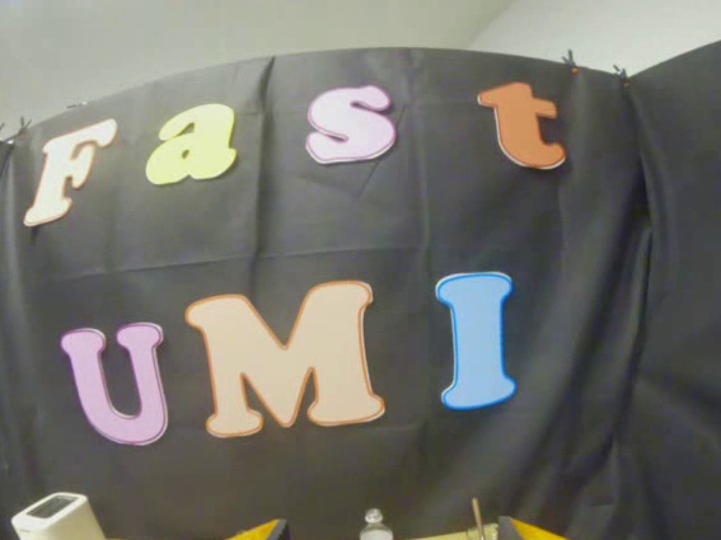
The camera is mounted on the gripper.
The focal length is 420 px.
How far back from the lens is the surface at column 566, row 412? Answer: 79.6 cm
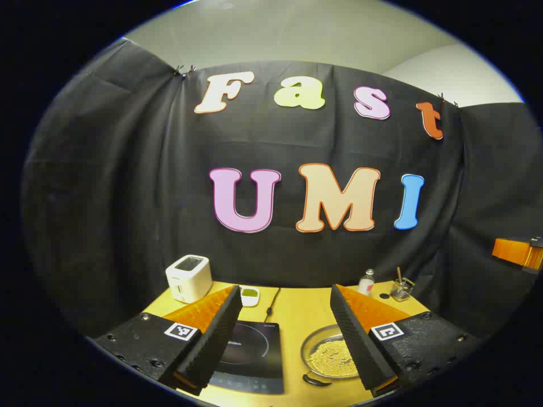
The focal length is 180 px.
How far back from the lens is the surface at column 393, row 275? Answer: 68.1 cm
